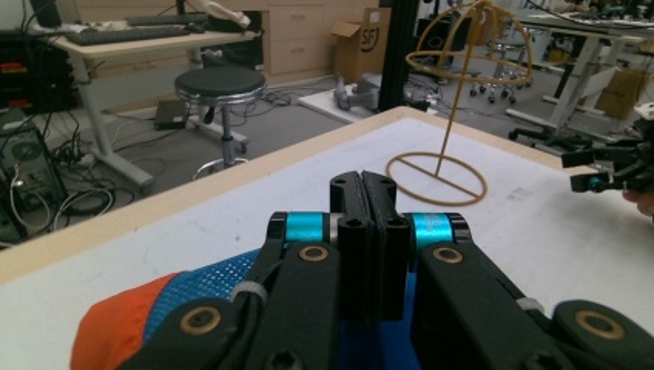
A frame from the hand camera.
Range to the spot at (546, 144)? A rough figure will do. The spot at (546, 144) sits about 7 feet away.
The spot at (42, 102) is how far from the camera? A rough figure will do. Roughly 7 feet.
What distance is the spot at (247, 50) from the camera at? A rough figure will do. Maybe 9 feet.
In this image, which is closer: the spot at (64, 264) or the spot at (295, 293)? The nearer one is the spot at (295, 293).
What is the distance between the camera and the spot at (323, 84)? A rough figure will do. Around 10 feet.
